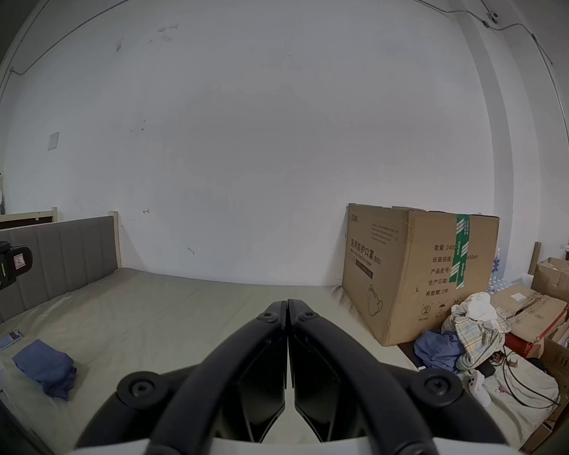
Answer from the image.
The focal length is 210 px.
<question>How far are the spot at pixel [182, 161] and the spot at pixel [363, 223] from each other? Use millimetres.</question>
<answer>1074</answer>
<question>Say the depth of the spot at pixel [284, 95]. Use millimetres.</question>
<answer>1073</answer>
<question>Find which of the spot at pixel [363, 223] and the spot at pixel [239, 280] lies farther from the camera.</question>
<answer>spot at pixel [239, 280]</answer>
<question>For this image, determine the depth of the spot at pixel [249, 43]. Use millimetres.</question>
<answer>1009</answer>
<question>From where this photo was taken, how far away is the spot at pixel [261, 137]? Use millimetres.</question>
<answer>1110</answer>
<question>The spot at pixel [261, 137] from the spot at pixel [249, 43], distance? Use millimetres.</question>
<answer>720</answer>
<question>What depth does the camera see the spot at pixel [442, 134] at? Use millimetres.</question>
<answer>1102</answer>
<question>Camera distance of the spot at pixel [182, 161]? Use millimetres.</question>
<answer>1120</answer>
